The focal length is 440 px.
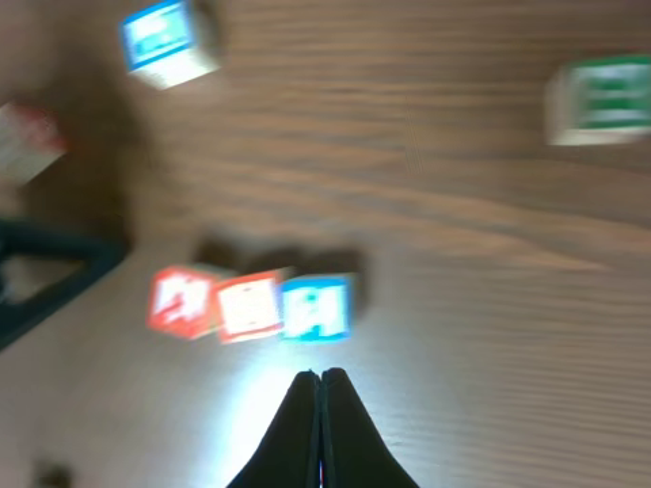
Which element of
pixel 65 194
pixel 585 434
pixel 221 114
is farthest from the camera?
pixel 65 194

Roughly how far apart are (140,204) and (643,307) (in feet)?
0.883

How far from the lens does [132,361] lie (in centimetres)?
26.3

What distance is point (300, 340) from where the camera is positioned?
20.9 centimetres

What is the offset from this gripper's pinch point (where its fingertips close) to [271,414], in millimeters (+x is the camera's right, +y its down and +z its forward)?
(-27, 61, 150)

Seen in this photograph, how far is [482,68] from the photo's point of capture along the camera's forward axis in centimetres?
21.9

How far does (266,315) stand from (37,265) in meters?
0.157

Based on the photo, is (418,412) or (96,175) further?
(96,175)

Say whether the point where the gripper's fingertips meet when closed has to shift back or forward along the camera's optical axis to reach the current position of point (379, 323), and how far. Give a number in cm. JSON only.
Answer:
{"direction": "forward", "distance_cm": 13.7}

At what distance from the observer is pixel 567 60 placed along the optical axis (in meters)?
0.211

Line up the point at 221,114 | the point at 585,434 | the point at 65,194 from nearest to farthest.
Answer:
1. the point at 585,434
2. the point at 221,114
3. the point at 65,194

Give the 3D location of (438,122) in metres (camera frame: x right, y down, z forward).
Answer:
(0.057, -0.061, 0.224)

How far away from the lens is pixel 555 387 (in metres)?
0.214

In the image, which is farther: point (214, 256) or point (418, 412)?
point (214, 256)

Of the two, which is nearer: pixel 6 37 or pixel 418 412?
pixel 418 412

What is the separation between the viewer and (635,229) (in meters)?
0.206

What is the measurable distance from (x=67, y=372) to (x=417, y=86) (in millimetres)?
270

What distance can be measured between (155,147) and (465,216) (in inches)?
7.10

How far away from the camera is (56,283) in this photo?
8.81 inches

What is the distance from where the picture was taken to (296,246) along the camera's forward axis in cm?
24.0

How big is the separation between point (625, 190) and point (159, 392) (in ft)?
0.886

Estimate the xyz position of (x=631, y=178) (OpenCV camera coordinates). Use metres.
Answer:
(0.142, -0.031, 0.206)

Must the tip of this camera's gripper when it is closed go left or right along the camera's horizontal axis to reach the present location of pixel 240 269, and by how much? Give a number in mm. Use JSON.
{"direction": "left", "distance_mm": 45}

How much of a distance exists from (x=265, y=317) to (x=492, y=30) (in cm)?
18.0

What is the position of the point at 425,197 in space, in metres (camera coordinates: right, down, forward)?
(0.051, -0.024, 0.226)

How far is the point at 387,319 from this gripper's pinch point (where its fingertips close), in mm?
140

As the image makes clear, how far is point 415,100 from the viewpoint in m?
0.226
